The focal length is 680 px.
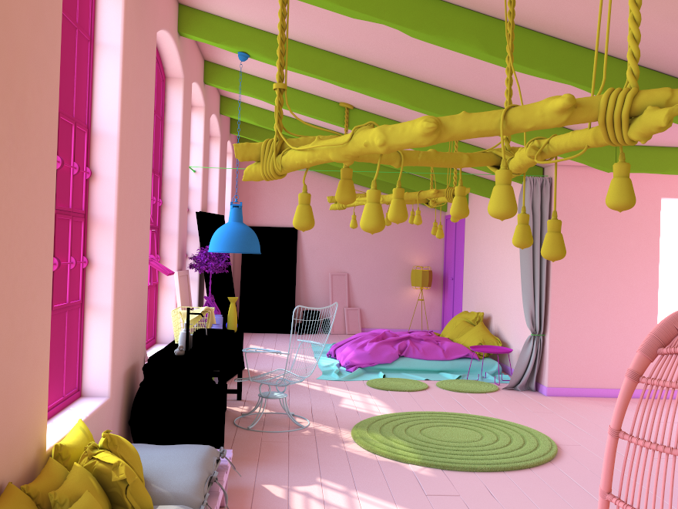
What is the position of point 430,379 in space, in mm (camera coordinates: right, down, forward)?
(1275, 1737, 9581)

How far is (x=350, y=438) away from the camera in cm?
642

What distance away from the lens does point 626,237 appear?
8.77 metres

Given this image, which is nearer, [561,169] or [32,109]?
[32,109]

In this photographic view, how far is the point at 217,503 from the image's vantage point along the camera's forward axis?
12.7 feet

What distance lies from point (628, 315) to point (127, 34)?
6.96m

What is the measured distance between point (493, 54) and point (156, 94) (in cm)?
357

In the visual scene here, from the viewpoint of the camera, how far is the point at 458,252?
13577 mm

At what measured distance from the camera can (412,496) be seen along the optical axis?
4.96m

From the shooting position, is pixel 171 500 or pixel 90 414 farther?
pixel 90 414

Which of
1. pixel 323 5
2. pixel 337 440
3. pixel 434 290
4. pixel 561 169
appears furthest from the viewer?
pixel 434 290

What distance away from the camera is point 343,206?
875 cm

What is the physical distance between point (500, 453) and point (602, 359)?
3.44 metres

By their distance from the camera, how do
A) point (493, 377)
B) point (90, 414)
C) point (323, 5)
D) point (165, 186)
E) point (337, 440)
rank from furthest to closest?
point (493, 377) > point (165, 186) > point (337, 440) > point (323, 5) > point (90, 414)

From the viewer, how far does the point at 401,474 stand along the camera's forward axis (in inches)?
214

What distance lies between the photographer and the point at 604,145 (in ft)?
8.12

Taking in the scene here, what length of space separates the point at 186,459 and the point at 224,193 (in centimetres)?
831

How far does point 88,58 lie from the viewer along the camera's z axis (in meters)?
4.55

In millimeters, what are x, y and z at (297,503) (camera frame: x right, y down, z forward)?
(-284, 1718, 4729)

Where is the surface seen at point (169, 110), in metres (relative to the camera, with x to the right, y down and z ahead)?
(-1.80, -1.52, 7.19)

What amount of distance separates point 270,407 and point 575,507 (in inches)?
142

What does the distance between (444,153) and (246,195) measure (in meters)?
11.2
